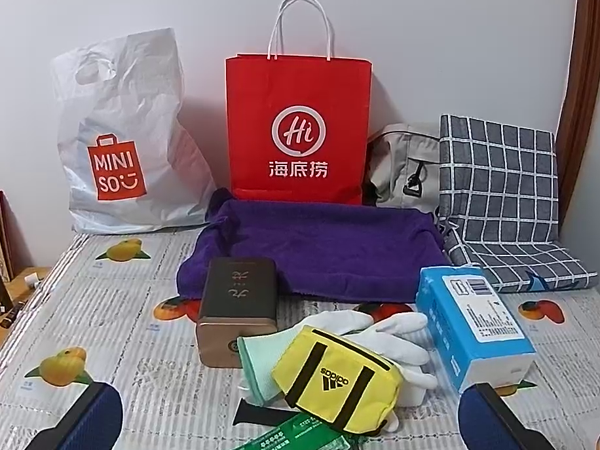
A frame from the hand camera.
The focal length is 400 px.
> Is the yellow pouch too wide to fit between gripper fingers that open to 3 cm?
yes
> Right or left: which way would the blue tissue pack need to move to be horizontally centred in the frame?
left
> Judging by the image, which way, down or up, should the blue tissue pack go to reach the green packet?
down
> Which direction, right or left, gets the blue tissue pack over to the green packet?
left
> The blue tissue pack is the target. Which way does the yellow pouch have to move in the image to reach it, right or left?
right
